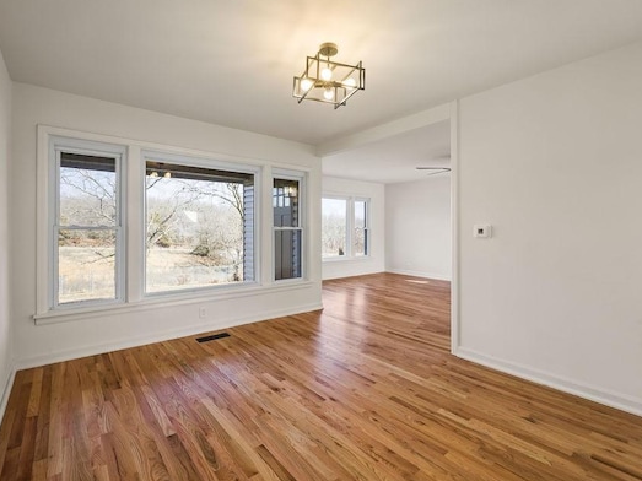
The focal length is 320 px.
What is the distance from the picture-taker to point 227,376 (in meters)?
2.89

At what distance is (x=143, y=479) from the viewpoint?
171 cm

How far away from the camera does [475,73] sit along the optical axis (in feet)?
9.04

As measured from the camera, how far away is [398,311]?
5225 millimetres

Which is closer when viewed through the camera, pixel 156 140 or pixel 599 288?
pixel 599 288

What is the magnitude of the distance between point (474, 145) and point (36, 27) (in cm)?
367

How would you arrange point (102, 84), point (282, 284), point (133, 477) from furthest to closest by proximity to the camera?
point (282, 284) > point (102, 84) > point (133, 477)

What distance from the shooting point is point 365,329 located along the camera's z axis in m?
4.25

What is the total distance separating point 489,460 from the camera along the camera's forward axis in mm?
1881

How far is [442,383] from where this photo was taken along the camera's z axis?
2.80 metres

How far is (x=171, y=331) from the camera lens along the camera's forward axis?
12.5 feet

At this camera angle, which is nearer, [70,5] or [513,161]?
[70,5]

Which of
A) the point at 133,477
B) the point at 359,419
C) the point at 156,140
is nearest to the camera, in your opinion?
the point at 133,477

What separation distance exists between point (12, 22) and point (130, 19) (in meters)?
0.80

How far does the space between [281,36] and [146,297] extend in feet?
10.2

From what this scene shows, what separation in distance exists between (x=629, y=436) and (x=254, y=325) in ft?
12.0

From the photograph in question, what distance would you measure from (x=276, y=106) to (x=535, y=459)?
11.8 ft

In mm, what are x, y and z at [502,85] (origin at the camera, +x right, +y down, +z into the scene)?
(1687, -1450, 2983)

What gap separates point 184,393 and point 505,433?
7.63 feet

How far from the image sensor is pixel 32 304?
3006 millimetres

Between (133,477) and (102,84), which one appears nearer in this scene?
(133,477)

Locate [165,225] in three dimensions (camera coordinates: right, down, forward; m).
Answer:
(-1.91, -0.19, 3.90)

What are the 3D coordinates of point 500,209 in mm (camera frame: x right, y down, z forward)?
(1701, -303, 3076)
